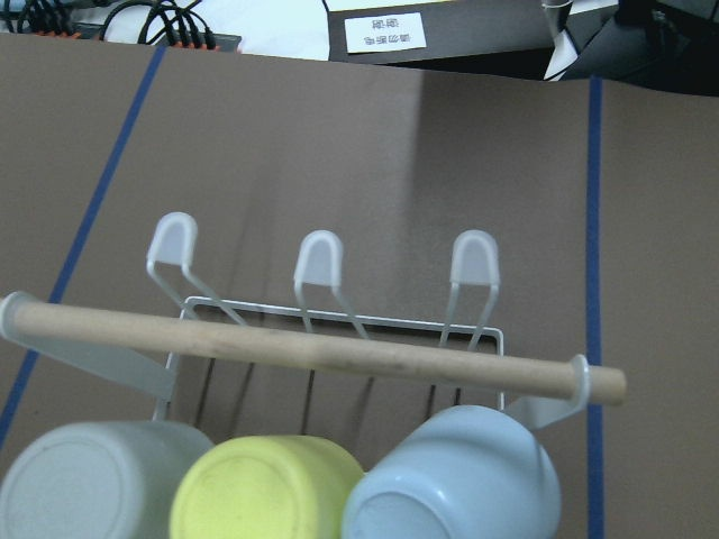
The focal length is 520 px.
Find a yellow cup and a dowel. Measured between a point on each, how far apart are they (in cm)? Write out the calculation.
Yellow cup: at (267, 487), depth ≈ 18.8 cm
Dowel: at (158, 334), depth ≈ 19.9 cm
Gap in the image plane ≈ 7.0 cm
Depth gap = 19.9 - 18.8 = 1.1 cm
Straight-line distance = √(gap in the image plane² + depth gap²) = √(7.0² + 1.1²) = 7.1 cm
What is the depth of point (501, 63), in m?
0.528
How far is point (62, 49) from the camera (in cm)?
49.8
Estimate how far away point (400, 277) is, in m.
0.391
